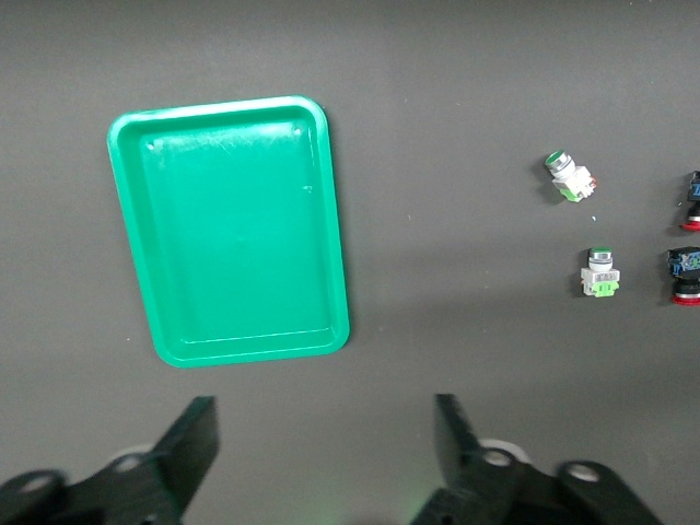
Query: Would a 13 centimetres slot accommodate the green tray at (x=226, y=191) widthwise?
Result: No
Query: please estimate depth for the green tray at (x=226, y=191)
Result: Approximately 54.7 centimetres.
